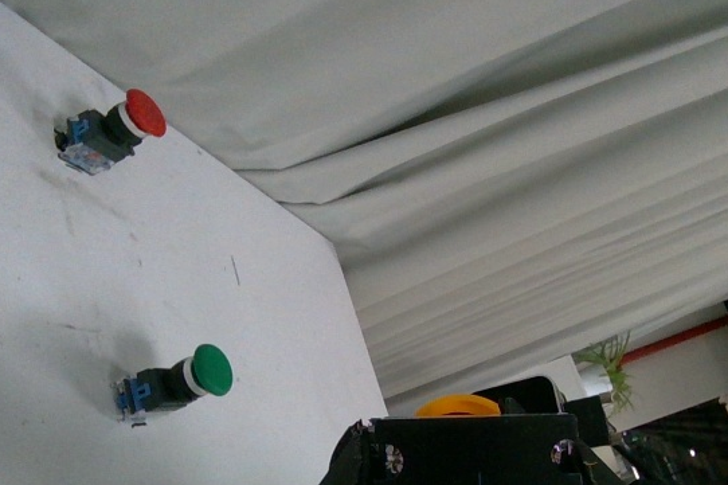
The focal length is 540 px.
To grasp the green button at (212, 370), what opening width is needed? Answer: 0.035 m
